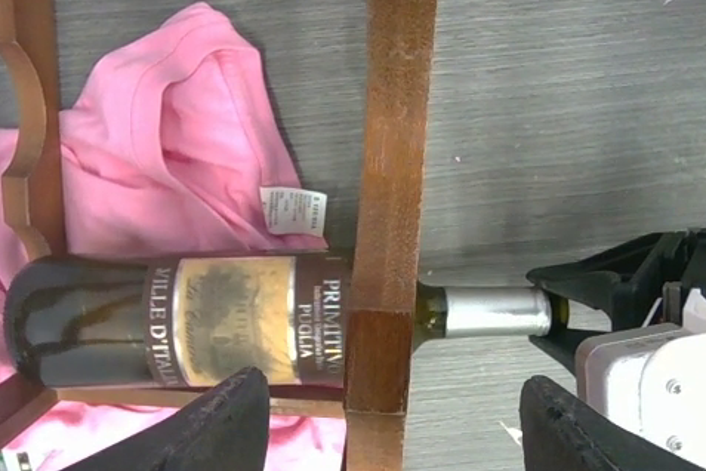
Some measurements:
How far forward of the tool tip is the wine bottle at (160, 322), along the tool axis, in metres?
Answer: about 0.120 m
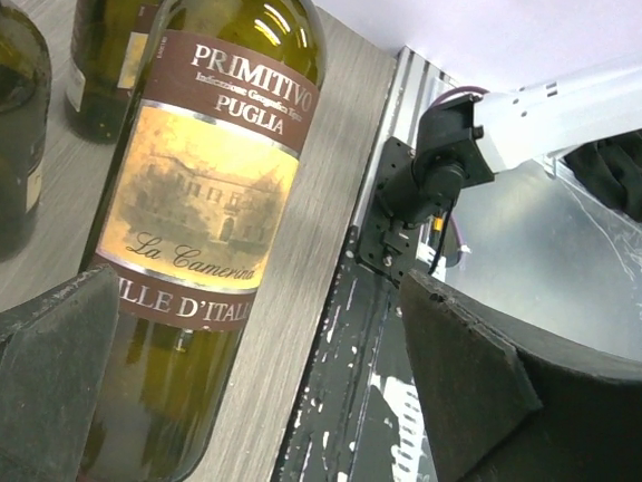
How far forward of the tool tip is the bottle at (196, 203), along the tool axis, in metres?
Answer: about 0.029 m
